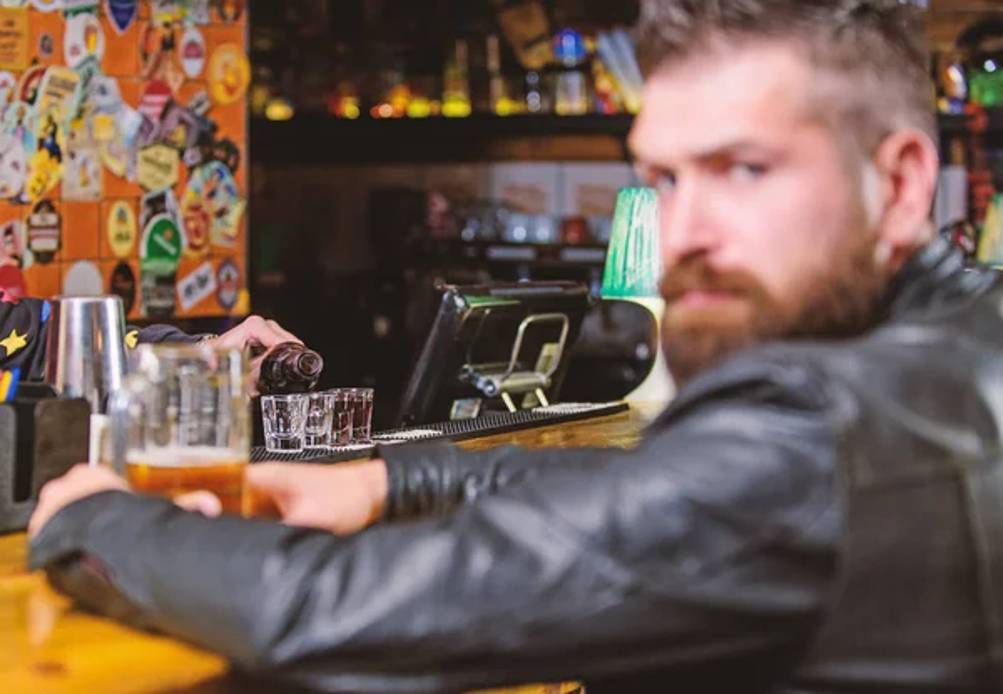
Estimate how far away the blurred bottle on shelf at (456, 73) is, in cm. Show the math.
Endpoints: (456, 39), (456, 116)
True span ≈ 34.5 cm
Apparent span = 116 − 39 = 77 px
Focal length ≈ 1490 px
Distance = focal length × true span / apparent span = 1490 × 34.5 / 77 = 667.6 cm
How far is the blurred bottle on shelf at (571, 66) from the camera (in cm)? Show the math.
Endpoints: (572, 29), (571, 114)
True span ≈ 36.9 cm
Apparent span = √((572 − 571)² + (114 − 29)²) = 85 px
Distance = focal length × true span / apparent span = 1490 × 36.9 / 85 = 646.8 cm
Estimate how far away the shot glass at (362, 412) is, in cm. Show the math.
Endpoints: (364, 387), (362, 444)
True span ≈ 9.4 cm
Apparent span = √((364 − 362)² + (444 − 387)²) = 57 px
Distance = focal length × true span / apparent span = 1490 × 9.4 / 57 = 245.7 cm
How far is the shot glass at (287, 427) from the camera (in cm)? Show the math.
Endpoints: (285, 394), (285, 453)
True span ≈ 9.5 cm
Apparent span = 453 − 394 = 59 px
Distance = focal length × true span / apparent span = 1490 × 9.5 / 59 = 239.9 cm
